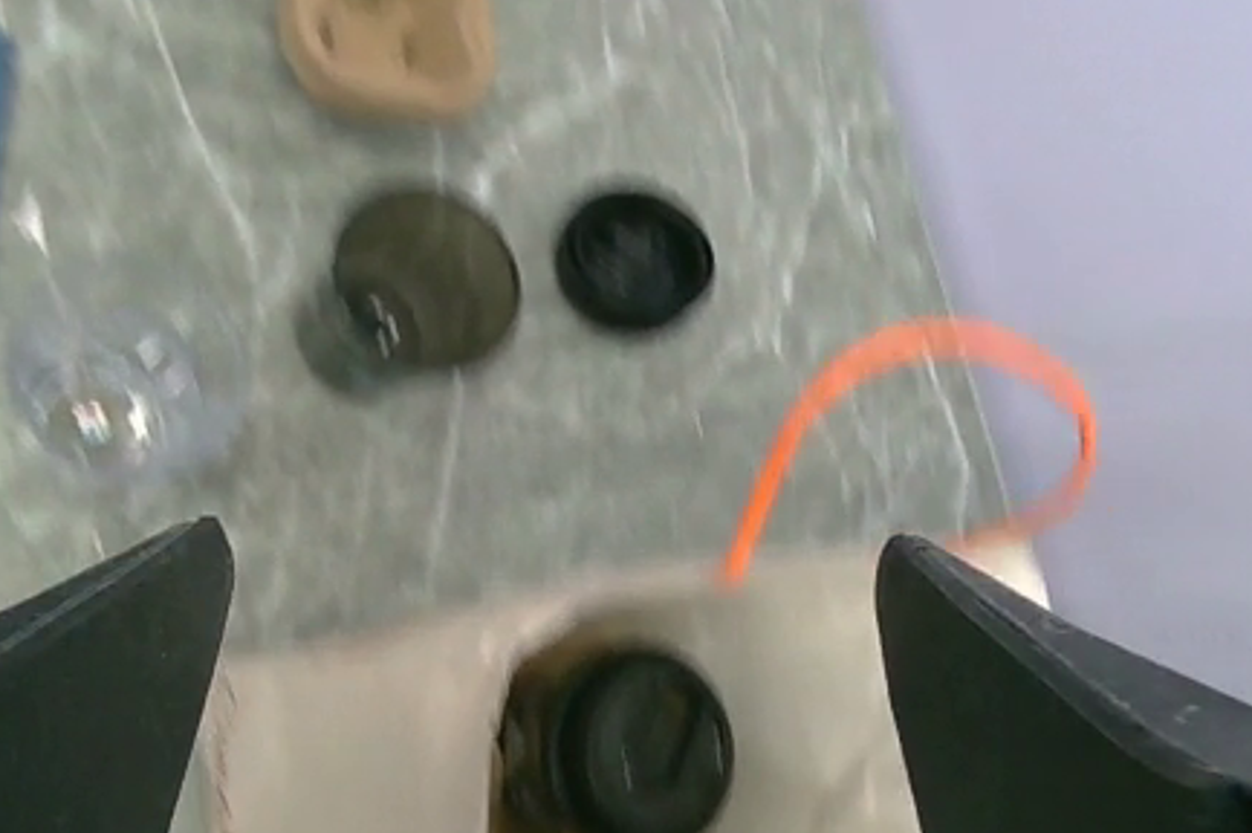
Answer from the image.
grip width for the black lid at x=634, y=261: 0.081 m
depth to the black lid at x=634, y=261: 0.655 m
